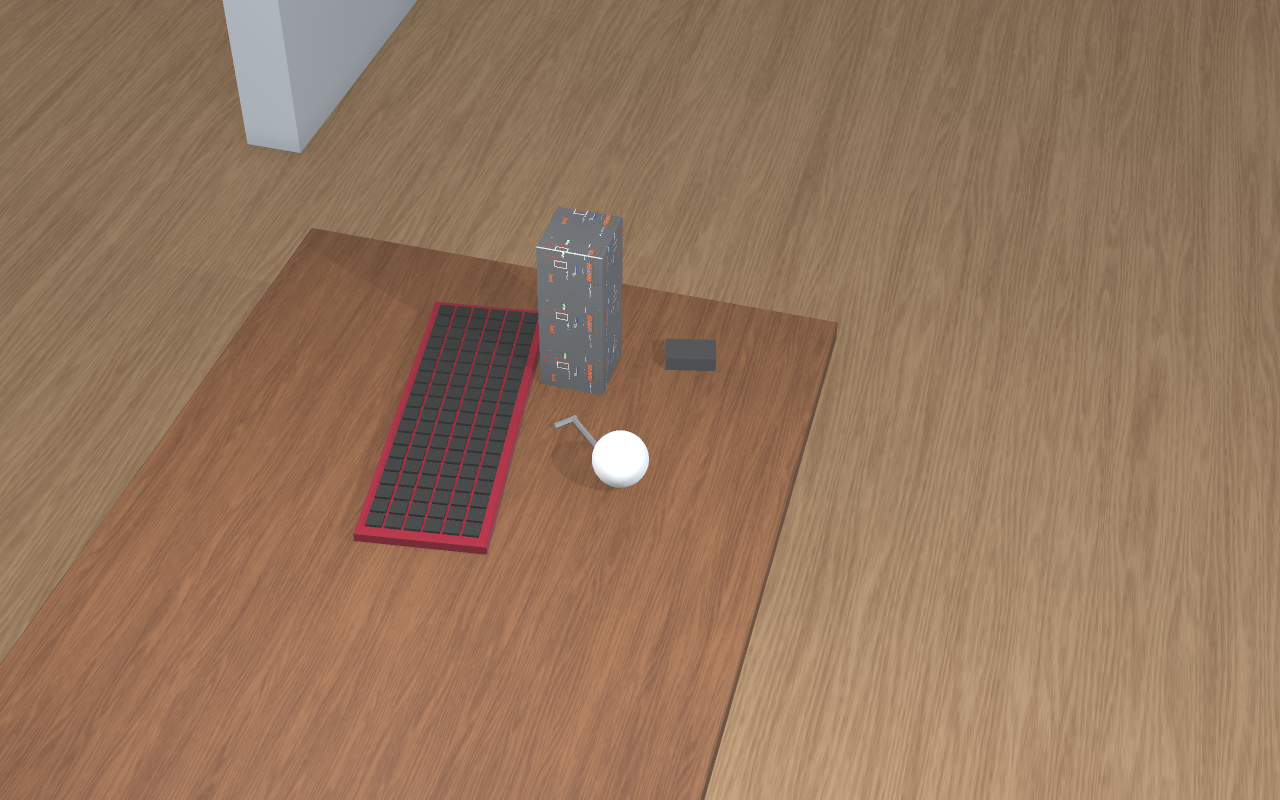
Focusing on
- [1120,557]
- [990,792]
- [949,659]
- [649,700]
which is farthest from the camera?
[1120,557]

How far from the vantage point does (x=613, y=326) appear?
1726 mm

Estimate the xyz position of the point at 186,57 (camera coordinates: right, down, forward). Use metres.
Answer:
(-0.946, -0.715, 3.423)

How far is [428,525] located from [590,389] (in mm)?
259

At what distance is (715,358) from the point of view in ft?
5.780

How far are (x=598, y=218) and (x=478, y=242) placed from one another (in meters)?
1.322

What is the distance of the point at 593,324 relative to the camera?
167.7 centimetres

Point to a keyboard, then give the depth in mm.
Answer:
[454,431], 1671 mm

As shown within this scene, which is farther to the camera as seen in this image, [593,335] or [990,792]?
[990,792]

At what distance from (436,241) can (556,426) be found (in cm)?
133.2

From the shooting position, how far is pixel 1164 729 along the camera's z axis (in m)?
2.184

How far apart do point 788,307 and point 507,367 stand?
1162 mm

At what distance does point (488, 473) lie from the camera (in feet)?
5.339

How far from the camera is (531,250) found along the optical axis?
294.6cm

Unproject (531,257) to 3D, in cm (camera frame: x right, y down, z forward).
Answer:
(-19.4, -25.5, 293.0)

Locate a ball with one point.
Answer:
[620,459]

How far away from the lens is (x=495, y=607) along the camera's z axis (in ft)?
4.990

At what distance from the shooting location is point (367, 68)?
340.0cm

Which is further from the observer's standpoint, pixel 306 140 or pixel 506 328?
pixel 306 140
